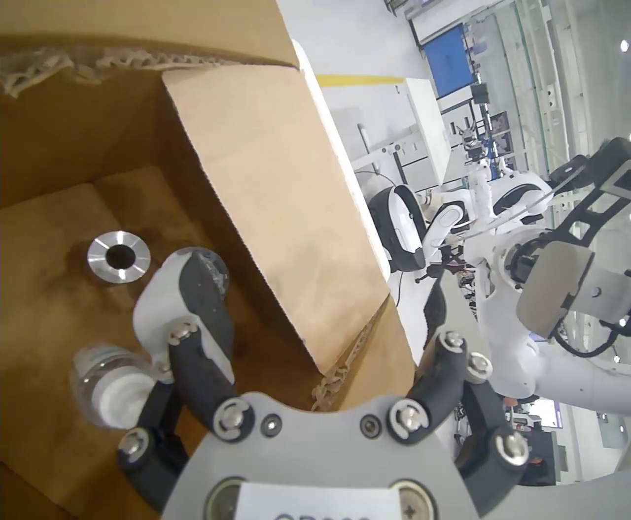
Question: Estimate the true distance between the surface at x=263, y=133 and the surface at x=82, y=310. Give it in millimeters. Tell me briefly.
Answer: I get 201 millimeters.

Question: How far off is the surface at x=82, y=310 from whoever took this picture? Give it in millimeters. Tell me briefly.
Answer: Around 178 millimeters.

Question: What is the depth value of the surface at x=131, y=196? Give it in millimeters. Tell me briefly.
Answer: It's 212 millimeters away.

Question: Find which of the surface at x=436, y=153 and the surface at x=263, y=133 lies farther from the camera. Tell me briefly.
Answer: The surface at x=436, y=153, I'd say.

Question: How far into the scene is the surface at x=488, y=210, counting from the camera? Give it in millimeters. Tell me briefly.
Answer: Close to 1330 millimeters.

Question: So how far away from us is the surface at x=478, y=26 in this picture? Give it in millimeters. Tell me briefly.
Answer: The surface at x=478, y=26 sits about 4192 millimeters away.

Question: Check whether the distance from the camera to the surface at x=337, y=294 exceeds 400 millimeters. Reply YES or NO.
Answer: NO.

